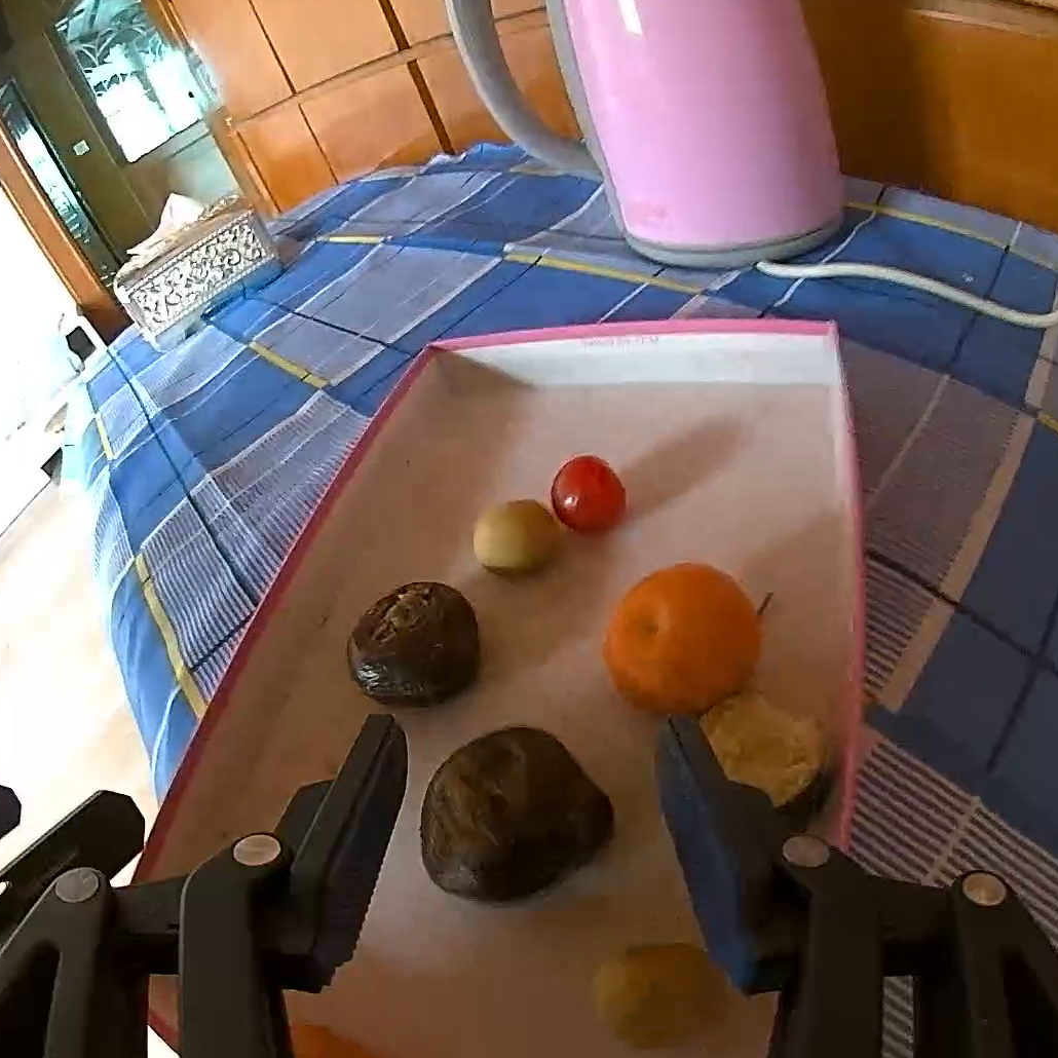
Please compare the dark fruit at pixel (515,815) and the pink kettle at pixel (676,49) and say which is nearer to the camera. The dark fruit sits closer.
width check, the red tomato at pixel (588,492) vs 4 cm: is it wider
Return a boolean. False
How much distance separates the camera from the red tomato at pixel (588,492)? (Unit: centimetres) 21 cm.
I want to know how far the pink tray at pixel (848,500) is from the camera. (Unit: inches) 7 in from the camera.
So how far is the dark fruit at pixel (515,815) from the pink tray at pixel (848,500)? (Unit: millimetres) Approximately 131 mm.
